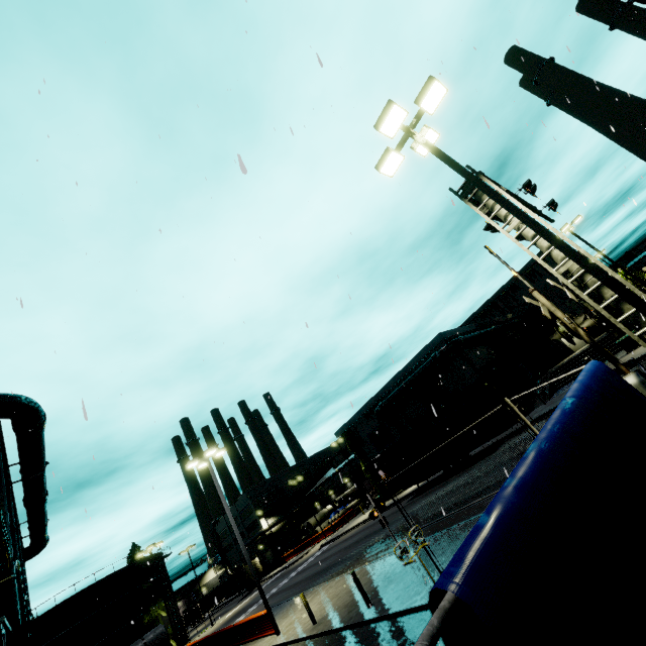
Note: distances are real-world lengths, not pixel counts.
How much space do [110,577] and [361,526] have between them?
34347mm

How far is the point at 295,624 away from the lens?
16.1 m

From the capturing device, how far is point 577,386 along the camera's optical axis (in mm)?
2893

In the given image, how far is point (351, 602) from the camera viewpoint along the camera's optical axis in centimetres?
1347

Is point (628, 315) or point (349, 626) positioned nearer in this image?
point (628, 315)

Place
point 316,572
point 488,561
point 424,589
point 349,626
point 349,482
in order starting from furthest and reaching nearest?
point 349,482, point 316,572, point 349,626, point 424,589, point 488,561

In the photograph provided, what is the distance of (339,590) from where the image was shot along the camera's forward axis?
1636 centimetres

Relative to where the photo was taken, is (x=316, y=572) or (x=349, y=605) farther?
(x=316, y=572)

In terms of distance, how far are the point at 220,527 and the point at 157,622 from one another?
36832 mm

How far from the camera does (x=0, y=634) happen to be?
5.40 m

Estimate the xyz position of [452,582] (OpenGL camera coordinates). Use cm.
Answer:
(41, -83, -103)

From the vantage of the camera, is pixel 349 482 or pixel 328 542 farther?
pixel 349 482

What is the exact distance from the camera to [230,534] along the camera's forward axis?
74125 mm

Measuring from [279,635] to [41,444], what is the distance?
50.3 feet

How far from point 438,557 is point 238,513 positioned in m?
71.3

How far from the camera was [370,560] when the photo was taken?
19250 mm

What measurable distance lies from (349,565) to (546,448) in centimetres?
2549

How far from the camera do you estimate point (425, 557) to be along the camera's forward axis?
1252cm

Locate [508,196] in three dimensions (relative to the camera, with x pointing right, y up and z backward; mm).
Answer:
(5403, 3695, -9422)

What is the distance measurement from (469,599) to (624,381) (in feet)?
12.7

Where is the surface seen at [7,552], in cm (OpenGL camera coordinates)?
(-1089, -793, -1115)

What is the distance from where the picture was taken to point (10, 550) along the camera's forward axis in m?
11.4

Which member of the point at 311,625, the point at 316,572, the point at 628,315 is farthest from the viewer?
the point at 316,572
